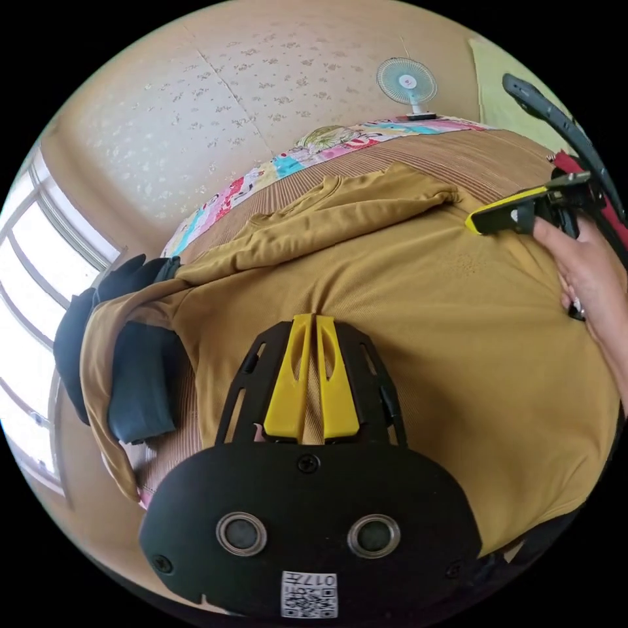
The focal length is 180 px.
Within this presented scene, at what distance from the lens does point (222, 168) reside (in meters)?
1.046

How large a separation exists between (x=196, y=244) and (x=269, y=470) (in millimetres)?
840

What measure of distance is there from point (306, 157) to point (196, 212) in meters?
1.065

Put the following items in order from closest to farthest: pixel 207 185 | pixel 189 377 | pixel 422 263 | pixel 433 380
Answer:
1. pixel 433 380
2. pixel 422 263
3. pixel 189 377
4. pixel 207 185

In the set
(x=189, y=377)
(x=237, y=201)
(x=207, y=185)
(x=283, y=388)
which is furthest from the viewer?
(x=207, y=185)

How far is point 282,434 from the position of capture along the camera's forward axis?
2.37 inches

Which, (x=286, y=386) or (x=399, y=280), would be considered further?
(x=399, y=280)

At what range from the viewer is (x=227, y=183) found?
3.812 feet

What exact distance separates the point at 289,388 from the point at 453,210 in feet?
1.022

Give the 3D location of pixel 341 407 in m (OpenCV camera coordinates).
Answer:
(0.010, 0.035, 0.070)

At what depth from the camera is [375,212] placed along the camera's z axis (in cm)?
21.3

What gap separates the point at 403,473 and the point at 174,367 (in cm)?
35.0

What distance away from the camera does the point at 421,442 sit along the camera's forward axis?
0.106m

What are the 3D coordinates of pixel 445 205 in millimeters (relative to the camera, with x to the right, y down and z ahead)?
(198, -179, 208)

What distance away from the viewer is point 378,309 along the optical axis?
0.568ft

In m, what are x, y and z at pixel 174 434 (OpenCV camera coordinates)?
(-0.223, 0.177, 0.204)

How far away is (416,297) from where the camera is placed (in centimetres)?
16.4

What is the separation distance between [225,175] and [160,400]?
1.661 meters

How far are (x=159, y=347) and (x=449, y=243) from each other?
0.438m

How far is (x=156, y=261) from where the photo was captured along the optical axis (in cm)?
32.3

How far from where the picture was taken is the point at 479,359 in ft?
0.378

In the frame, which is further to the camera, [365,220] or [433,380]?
[365,220]
